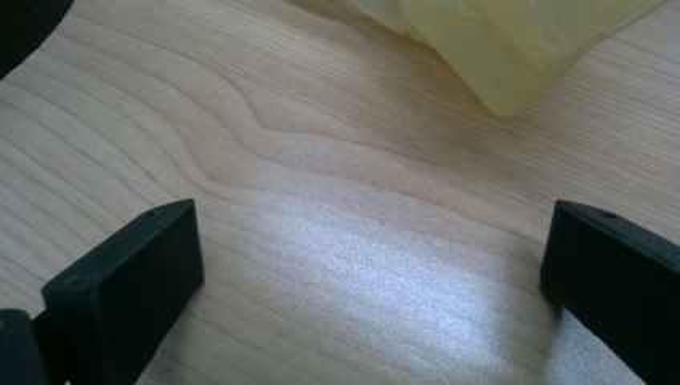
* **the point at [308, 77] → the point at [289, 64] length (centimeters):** 1
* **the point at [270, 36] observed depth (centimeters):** 14
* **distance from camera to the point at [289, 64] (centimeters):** 13
